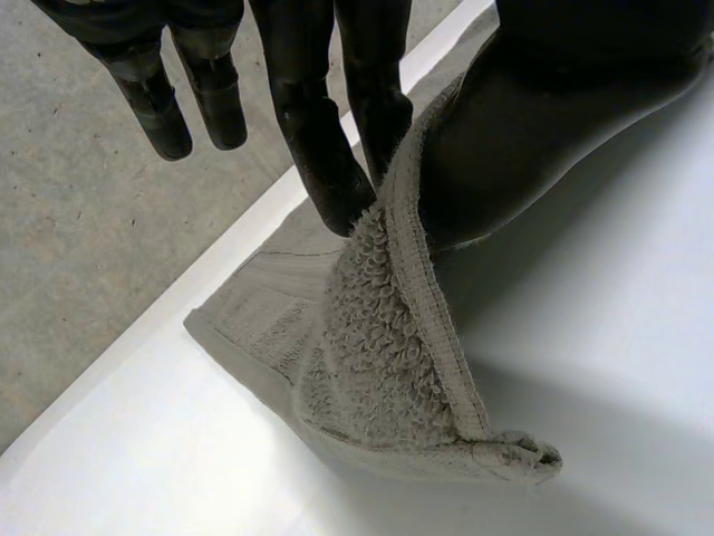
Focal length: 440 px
(1) quick check: the spot at pixel 221,208 or the spot at pixel 99,166 closer to cam?
Solution: the spot at pixel 99,166
(2) The spot at pixel 208,231 vs the spot at pixel 87,168: is the first one farther from the camera?
Solution: yes
(3) please estimate depth for the spot at pixel 60,145
In inches, please.
Solution: 22.3 in
(4) What depth does the camera see the spot at pixel 60,331 at in inches?
Solution: 23.1 in
(5) Give me the depth of the spot at pixel 60,60. In inches, please.
Solution: 21.9 in
